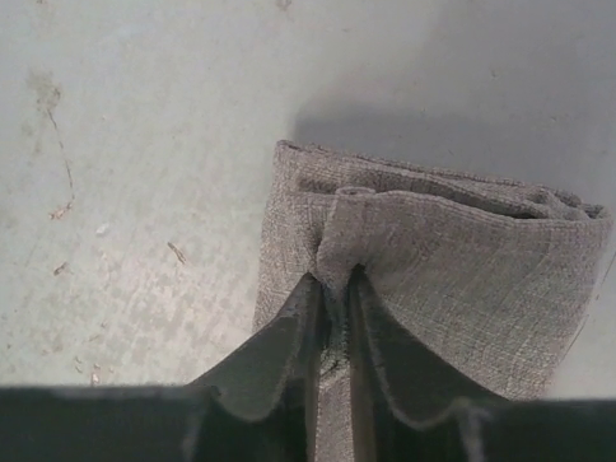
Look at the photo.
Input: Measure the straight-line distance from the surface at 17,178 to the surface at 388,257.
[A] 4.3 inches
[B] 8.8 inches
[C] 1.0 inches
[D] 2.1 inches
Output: [A] 4.3 inches
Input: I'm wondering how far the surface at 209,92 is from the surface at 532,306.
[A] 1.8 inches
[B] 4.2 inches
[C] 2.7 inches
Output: [B] 4.2 inches
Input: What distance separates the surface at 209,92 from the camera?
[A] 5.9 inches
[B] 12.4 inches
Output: [A] 5.9 inches
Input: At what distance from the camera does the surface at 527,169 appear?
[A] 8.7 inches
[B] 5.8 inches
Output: [B] 5.8 inches
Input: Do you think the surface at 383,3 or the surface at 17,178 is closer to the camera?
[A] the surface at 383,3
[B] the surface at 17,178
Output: [A] the surface at 383,3
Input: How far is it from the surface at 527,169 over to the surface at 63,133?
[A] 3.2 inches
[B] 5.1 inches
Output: [B] 5.1 inches
